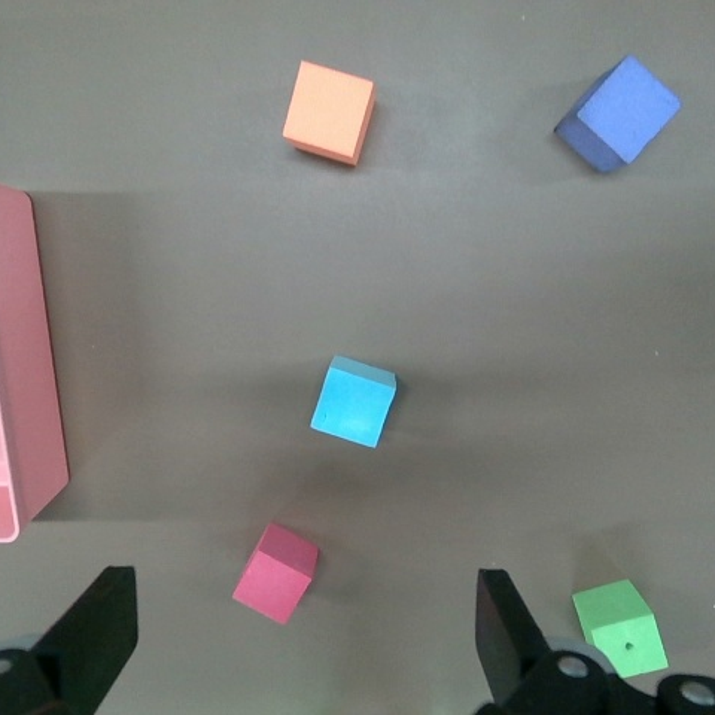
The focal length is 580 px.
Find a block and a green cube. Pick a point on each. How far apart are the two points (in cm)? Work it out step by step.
Block: pixel (627, 105), depth ≈ 44.8 cm
Green cube: pixel (617, 621), depth ≈ 53.9 cm
Offset across the image ≈ 44.7 cm
Depth offset = 53.9 − 44.8 = 9.1 cm
Total distance = √(offset across the image² + depth offset²) = √(44.7² + 9.1²) = 45.6 cm
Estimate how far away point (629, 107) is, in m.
0.448
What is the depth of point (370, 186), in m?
0.530
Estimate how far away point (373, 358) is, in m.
0.559
